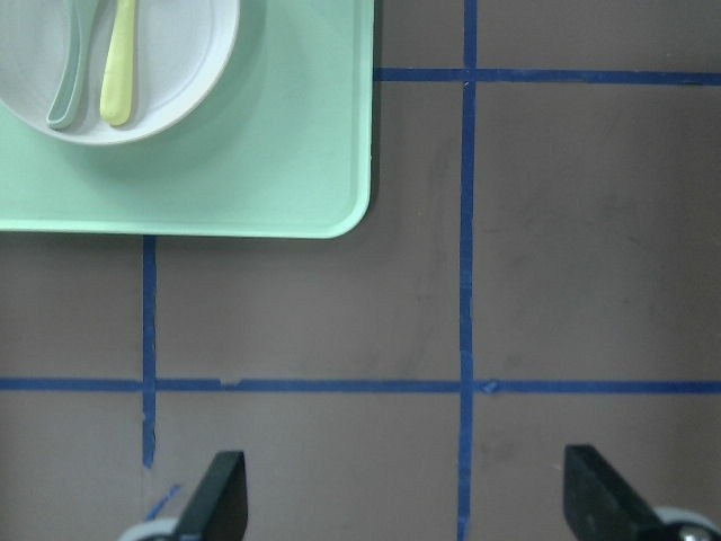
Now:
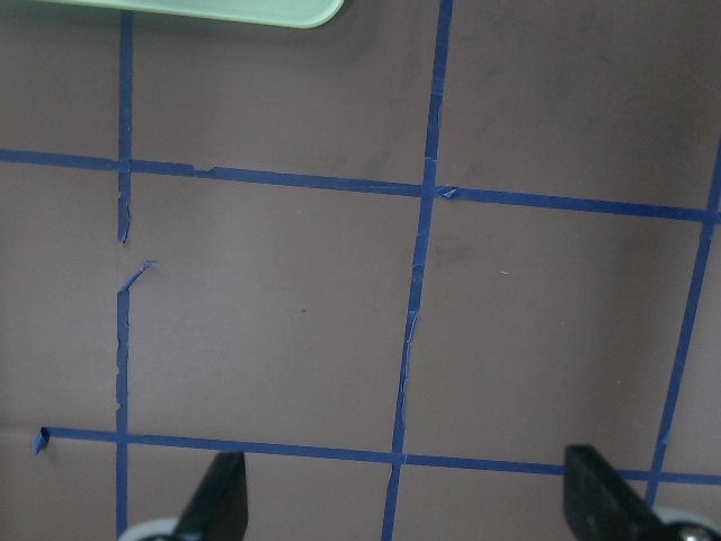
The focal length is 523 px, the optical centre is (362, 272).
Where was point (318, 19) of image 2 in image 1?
[342, 228]
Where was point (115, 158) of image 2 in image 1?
[139, 378]
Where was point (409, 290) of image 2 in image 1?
[457, 493]
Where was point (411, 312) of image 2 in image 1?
[461, 520]
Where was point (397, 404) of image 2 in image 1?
out of view
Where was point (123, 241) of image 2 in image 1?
[148, 466]
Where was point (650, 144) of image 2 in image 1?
[691, 319]
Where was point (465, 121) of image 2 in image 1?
[498, 312]
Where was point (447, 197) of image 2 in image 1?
[488, 392]
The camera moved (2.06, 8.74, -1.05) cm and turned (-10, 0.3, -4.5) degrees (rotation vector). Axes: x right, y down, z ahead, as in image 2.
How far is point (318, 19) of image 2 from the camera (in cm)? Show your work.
Match in image 1: (342, 228)
Lens distortion: small
Corrected for the turn = (342, 228) rotated by (10, -0.3, 4.5) degrees = (346, 132)
Parallax in y = 132 - 19 = 113 px
Pixels from centre = 132 - 272 = -140 px
Depth = (focal length * move down - pixels from centre * move ahead) / parallax = (523 * 8.74 - (-140) * (-1.05)) / 113 = (4571.02 - 147) / 113 = 4424.02 / 113 = 39.2 cm
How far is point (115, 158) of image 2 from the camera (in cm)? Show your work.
Match in image 1: (139, 378)
Lens distortion: small
Corrected for the turn = (139, 378) rotated by (10, -0.3, 4.5) degrees = (136, 268)
Parallax in y = 268 - 158 = 110 px
Pixels from centre = 268 - 272 = -4 px
Depth = (focal length * move down - pixels from centre * move ahead) / parallax = (523 * 8.74 - (-4) * (-1.05)) / 110 = (4571.02 - 4.2) / 110 = 4566.82 / 110 = 41.5 cm
